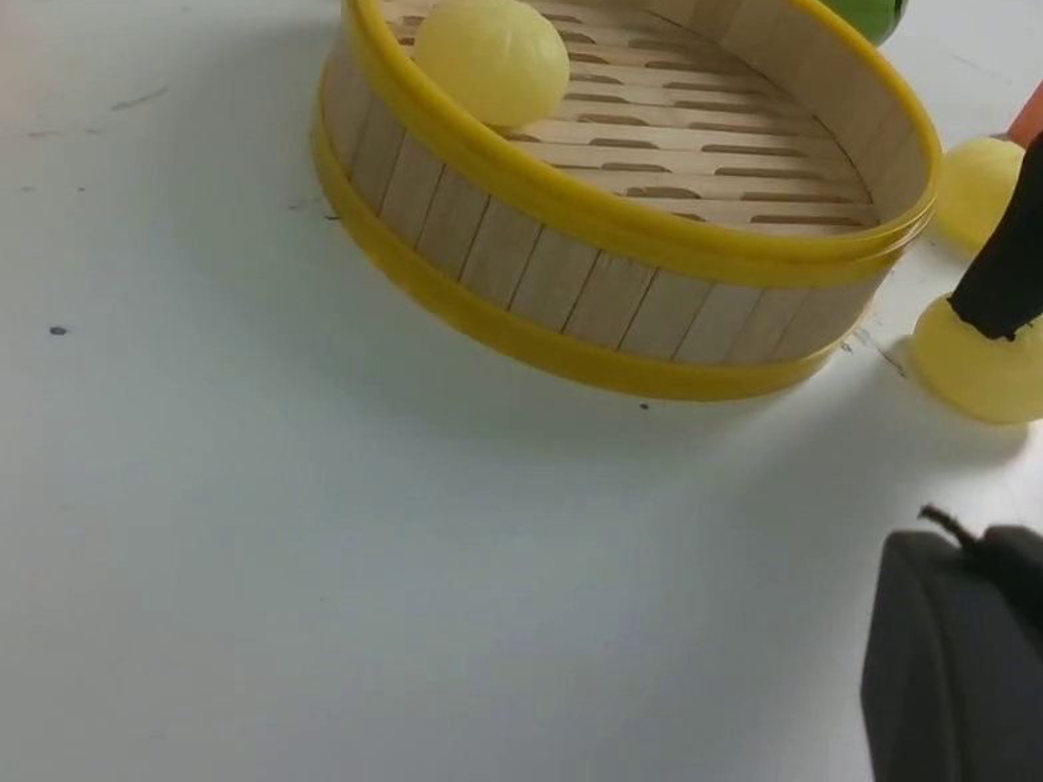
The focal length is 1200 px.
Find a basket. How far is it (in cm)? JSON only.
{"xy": [653, 240], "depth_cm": 34.6}
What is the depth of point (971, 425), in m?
0.436
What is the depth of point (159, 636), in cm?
27.7
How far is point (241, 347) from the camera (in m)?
0.351
